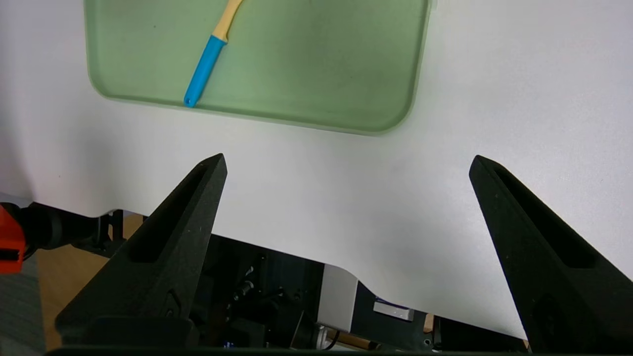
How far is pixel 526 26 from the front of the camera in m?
0.258

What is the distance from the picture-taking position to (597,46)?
24.7cm

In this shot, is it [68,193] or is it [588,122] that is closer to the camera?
[588,122]

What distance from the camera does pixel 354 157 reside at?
0.314 meters

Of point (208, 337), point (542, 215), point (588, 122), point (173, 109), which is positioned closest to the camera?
point (542, 215)

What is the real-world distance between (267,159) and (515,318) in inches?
11.13

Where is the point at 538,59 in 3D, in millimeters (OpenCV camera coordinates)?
(178, -100, 259)

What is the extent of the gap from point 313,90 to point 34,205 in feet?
1.623

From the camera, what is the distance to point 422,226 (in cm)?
30.6

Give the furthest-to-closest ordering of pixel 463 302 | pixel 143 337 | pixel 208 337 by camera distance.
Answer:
pixel 208 337, pixel 463 302, pixel 143 337

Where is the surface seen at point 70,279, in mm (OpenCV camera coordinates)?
(-1343, 524, 1727)

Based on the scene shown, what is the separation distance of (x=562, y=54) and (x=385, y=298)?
0.265 metres

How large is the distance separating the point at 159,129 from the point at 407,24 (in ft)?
0.954

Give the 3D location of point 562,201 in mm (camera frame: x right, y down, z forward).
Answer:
(204, 16, 269)

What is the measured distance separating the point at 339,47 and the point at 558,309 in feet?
0.902

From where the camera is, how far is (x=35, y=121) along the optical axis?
0.436 metres

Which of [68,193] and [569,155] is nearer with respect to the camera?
[569,155]

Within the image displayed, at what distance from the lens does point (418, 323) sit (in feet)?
1.463

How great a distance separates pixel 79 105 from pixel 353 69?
14.02 inches

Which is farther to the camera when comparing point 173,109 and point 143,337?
point 173,109

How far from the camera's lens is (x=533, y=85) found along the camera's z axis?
262mm

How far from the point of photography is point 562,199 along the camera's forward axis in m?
0.268

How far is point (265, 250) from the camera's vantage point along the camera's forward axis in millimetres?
495
